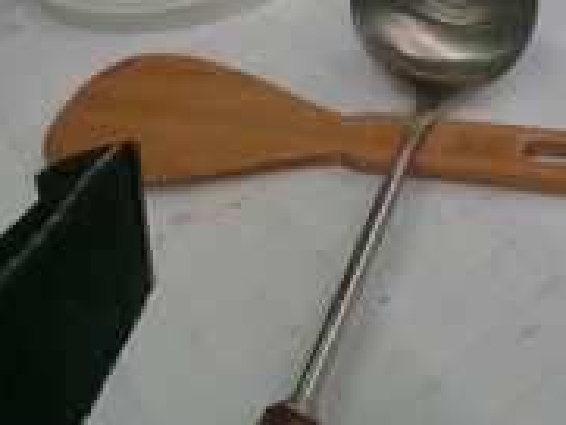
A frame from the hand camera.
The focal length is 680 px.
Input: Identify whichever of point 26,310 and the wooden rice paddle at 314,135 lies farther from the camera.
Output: The wooden rice paddle at 314,135 is further.
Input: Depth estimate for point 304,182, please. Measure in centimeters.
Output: Its depth is about 24.9 cm.
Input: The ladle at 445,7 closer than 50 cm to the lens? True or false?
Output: true
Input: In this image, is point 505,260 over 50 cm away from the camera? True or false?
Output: false
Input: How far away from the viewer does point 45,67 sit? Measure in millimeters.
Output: I'd say 339 mm.
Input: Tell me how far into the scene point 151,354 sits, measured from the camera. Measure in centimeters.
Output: The depth is 22.1 cm.
